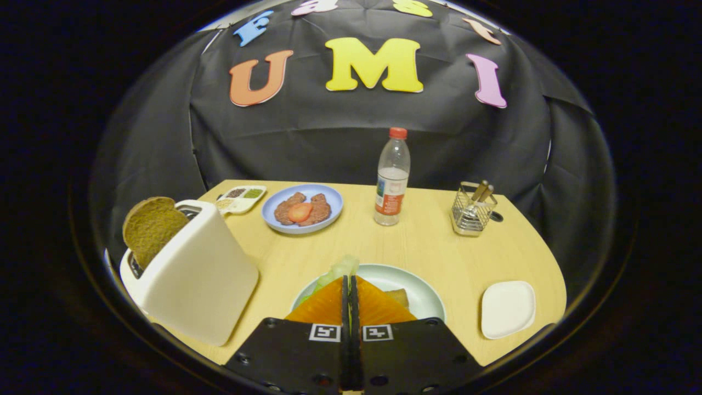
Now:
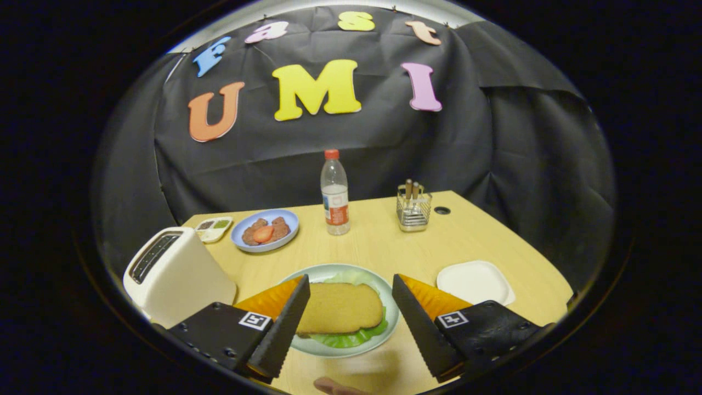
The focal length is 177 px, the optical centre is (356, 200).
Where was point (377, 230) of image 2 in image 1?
[428, 226]
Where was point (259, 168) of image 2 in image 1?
[304, 139]
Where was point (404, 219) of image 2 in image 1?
[461, 221]
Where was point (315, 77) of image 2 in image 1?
[373, 51]
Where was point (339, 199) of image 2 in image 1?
[398, 186]
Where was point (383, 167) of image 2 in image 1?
[440, 155]
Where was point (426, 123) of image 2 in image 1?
[489, 118]
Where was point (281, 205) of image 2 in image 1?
[324, 179]
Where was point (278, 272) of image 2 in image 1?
[310, 262]
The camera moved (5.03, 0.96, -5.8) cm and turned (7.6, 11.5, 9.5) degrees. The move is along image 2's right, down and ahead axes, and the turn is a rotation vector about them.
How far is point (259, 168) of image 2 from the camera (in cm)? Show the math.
In image 1: (304, 139)
Lens distortion: too large to triangulate
Estimated depth: about 67.0 cm
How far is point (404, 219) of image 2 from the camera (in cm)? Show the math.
In image 1: (461, 221)
Lens distortion: too large to triangulate
Estimated depth: about 44.9 cm
